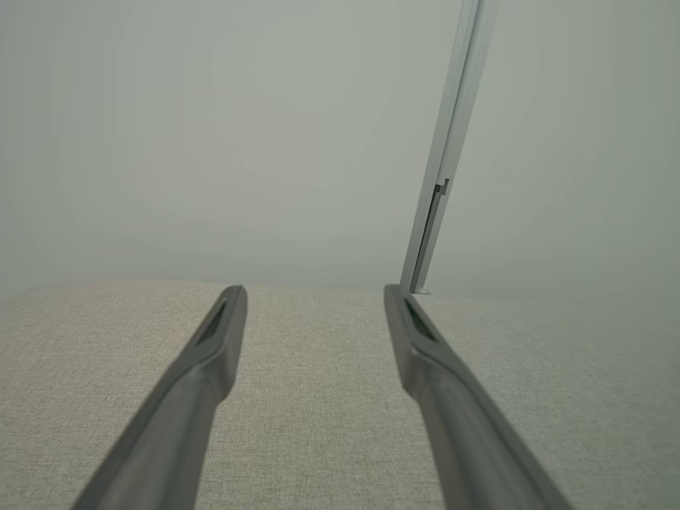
Give me the depth of the surface at (30, 445). Roughly is fine. Answer: It's about 22 cm away.
Estimate the distance between the camera and the surface at (22, 178). Roughly is fine. Answer: I'd say 60 cm.
Which one is less deep in the scene, the surface at (31, 333) or the surface at (300, 211)? Answer: The surface at (31, 333), by the look of it.
How far does the camera sit from the surface at (623, 212)? Roughly is fine. Answer: It's about 83 cm away.
What is the depth value of the surface at (306, 453)? Roughly is fine. Answer: Somewhere near 24 cm.
Determine whether the surface at (550, 395) is located at a distance greater than 55 cm from the camera. Write 1 for yes and 0 for no. Answer: 0
